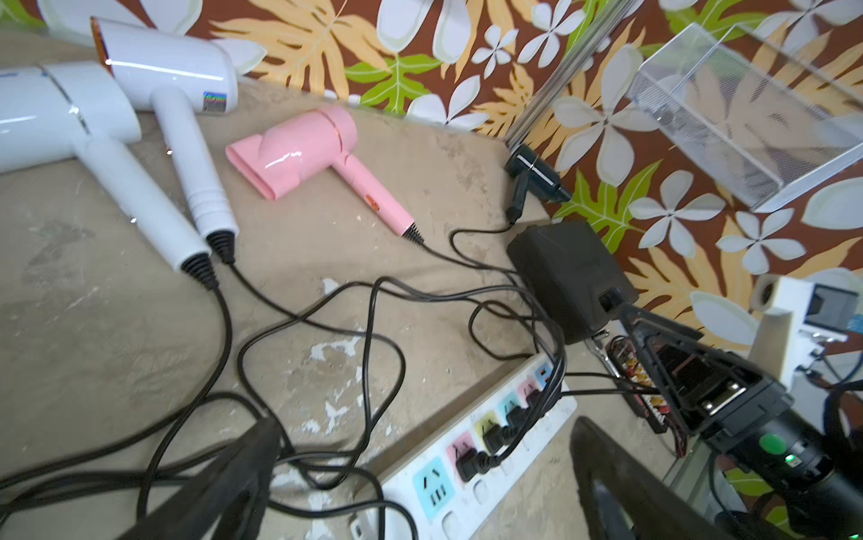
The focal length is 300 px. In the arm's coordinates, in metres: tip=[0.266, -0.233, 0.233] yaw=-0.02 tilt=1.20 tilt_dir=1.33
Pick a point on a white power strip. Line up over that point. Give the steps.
White power strip: at (447, 505)
Spot straight below the gripper: (296, 488)
Gap right in the picture: about 0.126 m
Gap up in the picture: about -0.009 m
Picture right, in the arm's axes = (cos(yaw), sin(yaw)) = (cos(-0.02), sin(-0.02)) = (1.000, -0.020)
Picture up, in the arm's axes = (-sin(yaw), cos(yaw)) = (0.020, 1.000)
Move = gap right * picture right + gap up * picture up = 0.126 * (1.000, -0.020) + (-0.009) * (0.020, 1.000) = (0.126, -0.012) m
Goal = tip + move = (0.266, -0.233) + (0.126, -0.012) = (0.392, -0.245) m
Distance to move = sqrt(0.126^2 + (-0.012)^2) = 0.127 m
Lined up before moving (within 0.02 m)? 0.127 >= 0.02, so no
